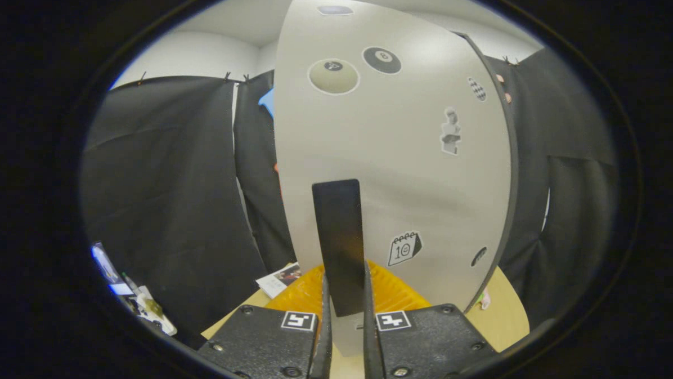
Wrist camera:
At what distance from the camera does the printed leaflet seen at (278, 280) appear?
about 63.2 cm
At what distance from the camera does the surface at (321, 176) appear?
about 12.4 cm
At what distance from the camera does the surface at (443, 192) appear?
about 16.0 cm
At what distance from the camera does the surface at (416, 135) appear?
about 13.7 cm
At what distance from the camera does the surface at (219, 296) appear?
about 78.9 cm
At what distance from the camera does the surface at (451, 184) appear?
about 16.2 cm
